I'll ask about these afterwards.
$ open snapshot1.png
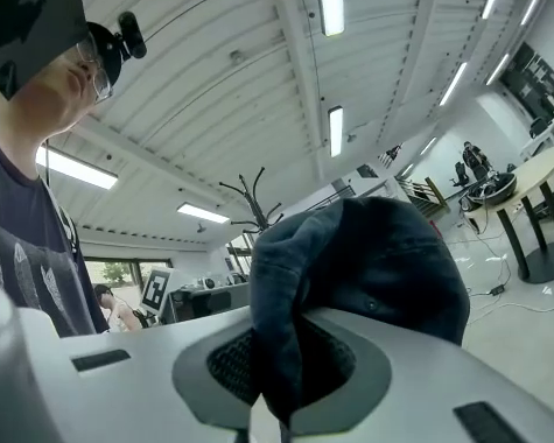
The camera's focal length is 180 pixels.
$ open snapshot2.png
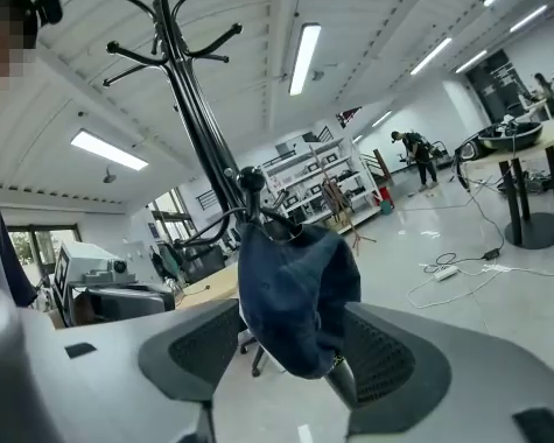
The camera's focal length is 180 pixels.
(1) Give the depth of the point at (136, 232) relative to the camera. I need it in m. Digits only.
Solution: 3.73
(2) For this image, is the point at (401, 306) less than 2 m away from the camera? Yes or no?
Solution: Yes
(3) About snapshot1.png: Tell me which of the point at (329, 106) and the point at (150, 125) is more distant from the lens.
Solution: point at (329, 106)
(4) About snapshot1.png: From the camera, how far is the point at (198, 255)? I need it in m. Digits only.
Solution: 4.88
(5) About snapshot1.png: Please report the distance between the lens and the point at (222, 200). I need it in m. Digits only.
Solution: 3.23
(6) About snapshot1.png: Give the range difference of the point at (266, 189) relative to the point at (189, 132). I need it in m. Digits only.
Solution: 2.07
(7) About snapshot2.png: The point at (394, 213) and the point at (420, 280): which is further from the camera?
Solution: point at (394, 213)
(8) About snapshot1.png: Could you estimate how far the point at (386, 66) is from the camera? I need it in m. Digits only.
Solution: 1.85
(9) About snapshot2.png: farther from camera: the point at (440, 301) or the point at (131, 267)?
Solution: point at (131, 267)
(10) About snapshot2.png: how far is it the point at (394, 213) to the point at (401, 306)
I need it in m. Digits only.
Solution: 2.52
